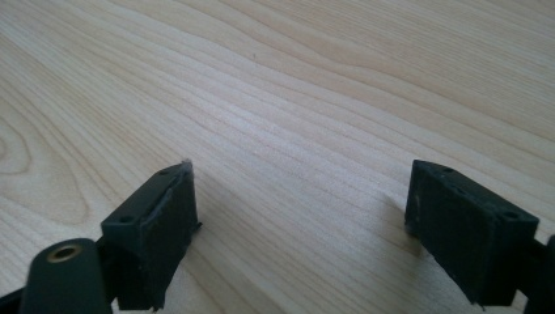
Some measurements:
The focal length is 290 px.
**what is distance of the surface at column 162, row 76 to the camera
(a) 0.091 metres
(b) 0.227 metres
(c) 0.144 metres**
(c) 0.144 metres

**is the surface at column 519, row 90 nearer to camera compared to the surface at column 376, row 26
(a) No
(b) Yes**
(b) Yes

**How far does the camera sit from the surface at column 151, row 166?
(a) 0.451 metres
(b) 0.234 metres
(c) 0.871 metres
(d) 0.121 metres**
(d) 0.121 metres

